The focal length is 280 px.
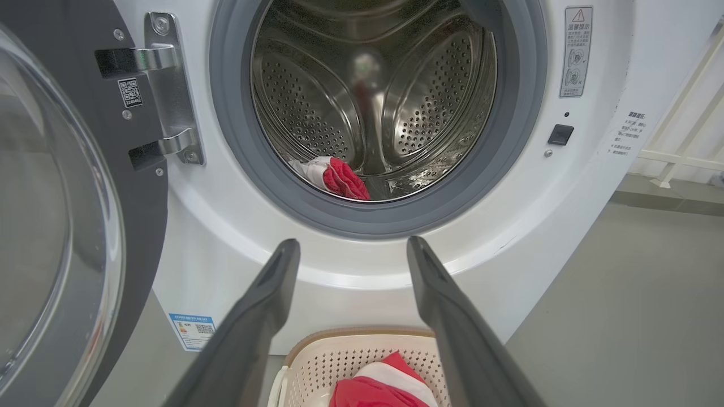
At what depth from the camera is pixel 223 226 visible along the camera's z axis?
33.3 centimetres

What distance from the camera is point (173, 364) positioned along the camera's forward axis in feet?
1.52

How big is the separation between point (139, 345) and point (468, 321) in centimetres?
64.4

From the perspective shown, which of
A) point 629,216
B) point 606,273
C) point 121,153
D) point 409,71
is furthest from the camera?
point 629,216

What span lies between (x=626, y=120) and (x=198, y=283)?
1.774ft

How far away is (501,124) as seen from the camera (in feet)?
0.97

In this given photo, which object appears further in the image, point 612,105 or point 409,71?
point 409,71

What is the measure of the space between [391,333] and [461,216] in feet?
0.71

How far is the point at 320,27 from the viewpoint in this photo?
0.47 m

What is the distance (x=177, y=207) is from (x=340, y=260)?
0.21 metres

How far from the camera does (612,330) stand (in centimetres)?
60.5

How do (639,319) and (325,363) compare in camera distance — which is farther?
(639,319)

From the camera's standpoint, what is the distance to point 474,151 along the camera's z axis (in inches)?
12.97

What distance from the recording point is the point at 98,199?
0.604 feet

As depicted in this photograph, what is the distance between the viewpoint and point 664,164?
3.814ft

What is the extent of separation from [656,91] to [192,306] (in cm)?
61.6

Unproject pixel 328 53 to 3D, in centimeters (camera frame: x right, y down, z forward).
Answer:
(-5.9, -27.2, 51.1)

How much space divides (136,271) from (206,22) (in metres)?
0.22

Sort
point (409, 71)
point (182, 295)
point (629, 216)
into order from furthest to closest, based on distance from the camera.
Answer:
point (629, 216), point (409, 71), point (182, 295)

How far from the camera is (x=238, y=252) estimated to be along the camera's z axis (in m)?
0.34

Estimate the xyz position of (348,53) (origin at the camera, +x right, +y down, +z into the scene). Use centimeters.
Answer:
(-2.1, -27.0, 50.9)

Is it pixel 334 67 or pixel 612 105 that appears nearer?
pixel 612 105

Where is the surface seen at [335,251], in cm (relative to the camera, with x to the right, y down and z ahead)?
(-3.3, 7.4, 37.2)
